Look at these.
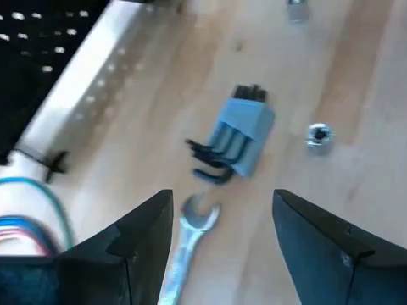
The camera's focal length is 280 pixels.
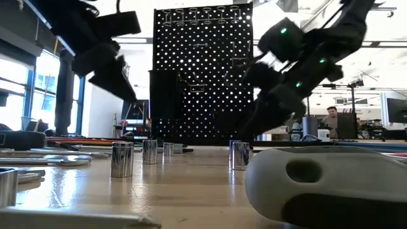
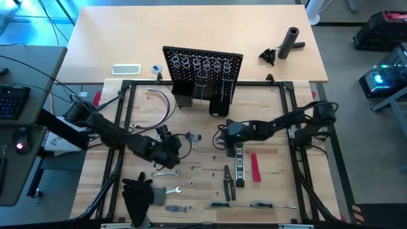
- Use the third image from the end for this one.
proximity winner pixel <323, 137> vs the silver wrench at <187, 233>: Pixel <323, 137>
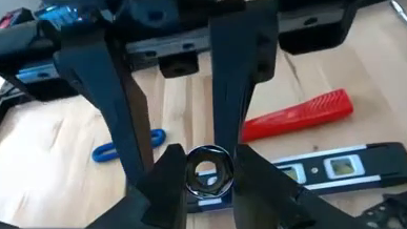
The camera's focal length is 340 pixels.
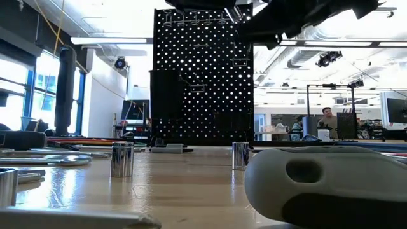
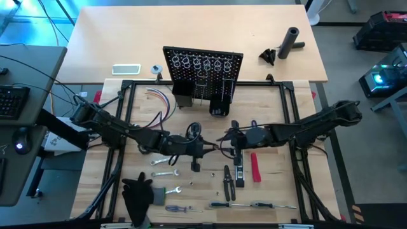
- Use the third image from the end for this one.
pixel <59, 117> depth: 55.3 cm
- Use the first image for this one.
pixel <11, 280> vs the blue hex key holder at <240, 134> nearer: Pixel <11, 280>
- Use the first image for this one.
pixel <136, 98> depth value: 28.3 cm
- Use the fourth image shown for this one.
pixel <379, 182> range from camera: 31.2 cm
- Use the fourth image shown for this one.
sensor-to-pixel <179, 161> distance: 9.2 cm
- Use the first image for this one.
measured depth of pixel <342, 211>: 17.5 cm
